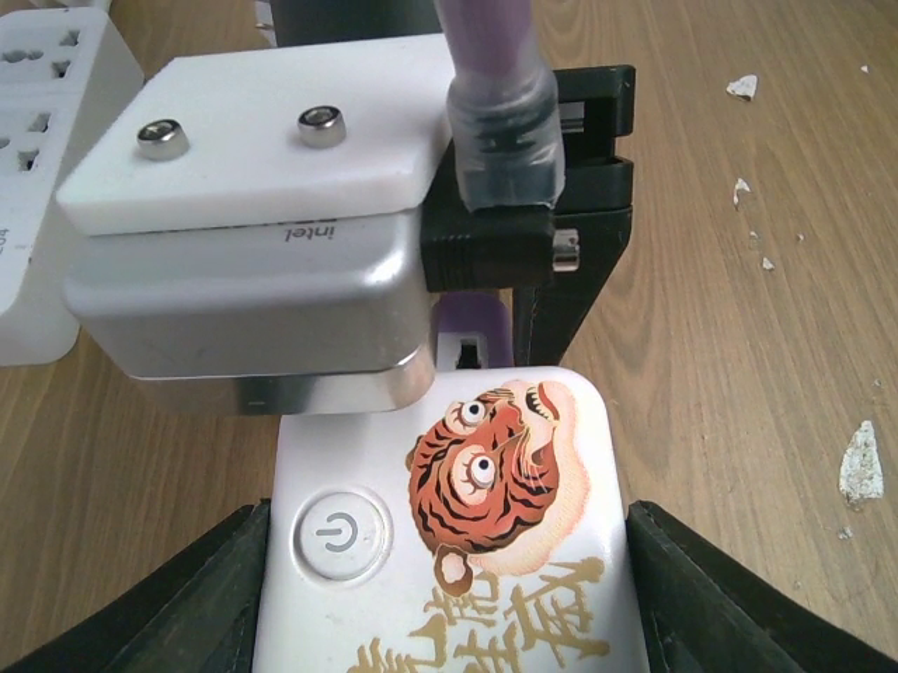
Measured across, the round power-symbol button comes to 0.013 m.
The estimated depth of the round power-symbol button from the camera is 0.082 m.
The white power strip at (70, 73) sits 0.221 m from the camera.
